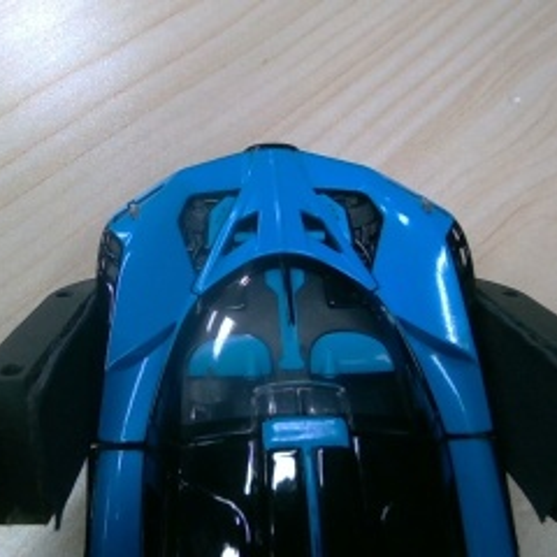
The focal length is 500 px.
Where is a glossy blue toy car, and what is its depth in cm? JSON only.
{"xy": [295, 442], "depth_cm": 6.8}
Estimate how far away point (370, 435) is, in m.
0.069
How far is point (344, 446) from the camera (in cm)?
6.8
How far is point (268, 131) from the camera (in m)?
0.131
